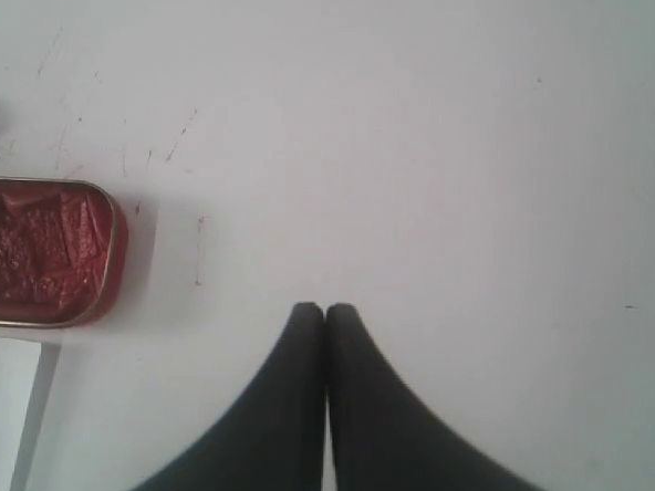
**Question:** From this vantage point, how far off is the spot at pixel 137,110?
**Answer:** Around 351 millimetres

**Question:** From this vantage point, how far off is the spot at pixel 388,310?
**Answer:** Around 320 millimetres

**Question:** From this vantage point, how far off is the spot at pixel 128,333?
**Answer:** Around 317 millimetres

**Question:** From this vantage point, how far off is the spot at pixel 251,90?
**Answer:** Around 356 millimetres

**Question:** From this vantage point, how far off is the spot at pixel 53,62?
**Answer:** Around 359 millimetres

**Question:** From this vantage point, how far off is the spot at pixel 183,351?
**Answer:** Around 315 millimetres

